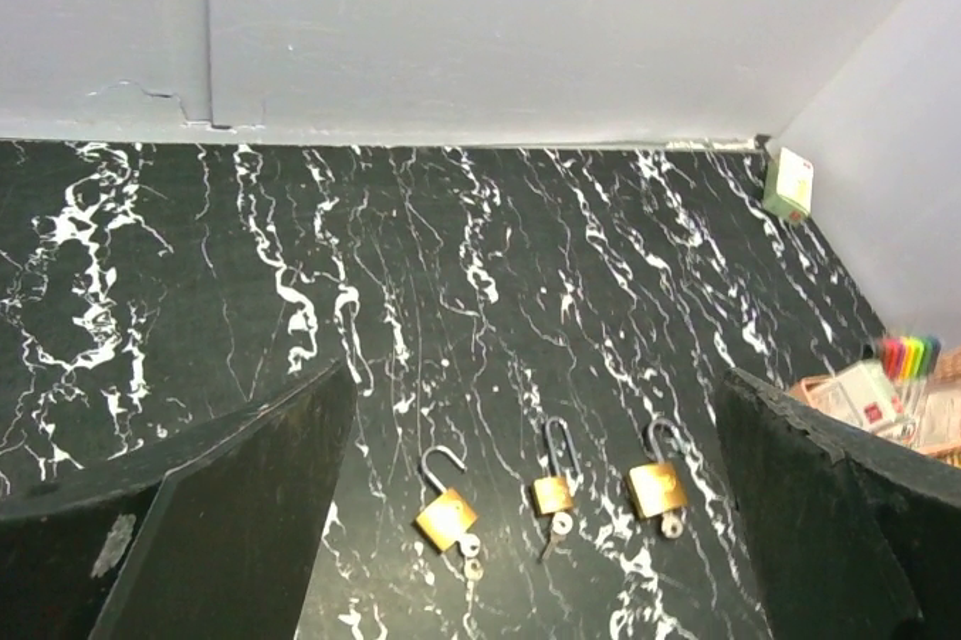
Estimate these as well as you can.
Q1. Nudging the brass padlock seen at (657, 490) so it sits nearer the image's vertical centre line means moving it which way, left or right?
A1. left

Q2. When the gripper slides sideways to push the brass padlock, which side of the gripper trails, left or right, from the camera's view?
A2. left

